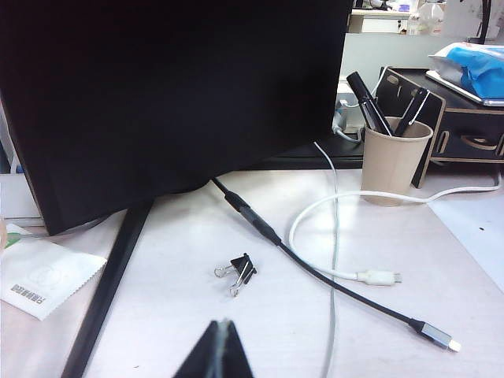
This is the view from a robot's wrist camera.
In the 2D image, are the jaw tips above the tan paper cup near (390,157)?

No

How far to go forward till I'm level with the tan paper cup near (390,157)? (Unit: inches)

12.2 inches

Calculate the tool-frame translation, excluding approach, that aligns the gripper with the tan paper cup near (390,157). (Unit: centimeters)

Right by 15.6 centimeters / down by 8.5 centimeters

